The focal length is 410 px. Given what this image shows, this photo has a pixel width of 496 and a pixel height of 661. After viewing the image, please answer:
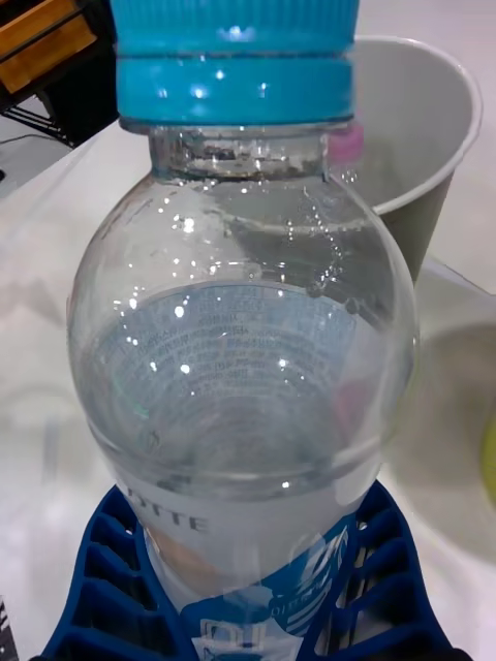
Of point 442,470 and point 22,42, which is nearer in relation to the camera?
point 442,470

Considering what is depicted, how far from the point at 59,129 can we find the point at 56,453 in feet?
3.444

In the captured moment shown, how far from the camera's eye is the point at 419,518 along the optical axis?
359mm

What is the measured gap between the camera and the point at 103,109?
112.7 cm

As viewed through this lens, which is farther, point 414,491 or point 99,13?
point 99,13

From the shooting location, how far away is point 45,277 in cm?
61.8

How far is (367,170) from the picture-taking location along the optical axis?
398 millimetres

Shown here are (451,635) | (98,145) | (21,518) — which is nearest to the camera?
(451,635)

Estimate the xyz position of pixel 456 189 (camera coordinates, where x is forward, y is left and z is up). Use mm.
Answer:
(514, -271, 184)

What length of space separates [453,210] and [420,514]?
0.361 metres

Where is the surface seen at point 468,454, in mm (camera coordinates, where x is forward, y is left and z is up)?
(373, -209, -113)

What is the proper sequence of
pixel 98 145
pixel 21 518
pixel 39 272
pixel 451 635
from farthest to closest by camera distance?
pixel 98 145
pixel 39 272
pixel 21 518
pixel 451 635

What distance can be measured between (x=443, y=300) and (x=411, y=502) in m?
0.220

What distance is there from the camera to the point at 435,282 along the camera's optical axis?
46.1 centimetres

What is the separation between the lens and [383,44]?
1.041 feet

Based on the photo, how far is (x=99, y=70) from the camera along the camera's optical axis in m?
1.054

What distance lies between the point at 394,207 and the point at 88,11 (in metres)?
1.094

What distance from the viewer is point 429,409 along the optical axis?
1.313 ft

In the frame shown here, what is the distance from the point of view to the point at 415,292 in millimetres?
462

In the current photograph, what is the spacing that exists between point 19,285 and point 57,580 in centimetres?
42.2

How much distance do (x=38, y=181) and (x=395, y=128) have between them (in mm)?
654

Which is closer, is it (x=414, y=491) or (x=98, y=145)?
(x=414, y=491)

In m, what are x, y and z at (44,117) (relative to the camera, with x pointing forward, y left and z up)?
(1.193, 0.591, 0.645)
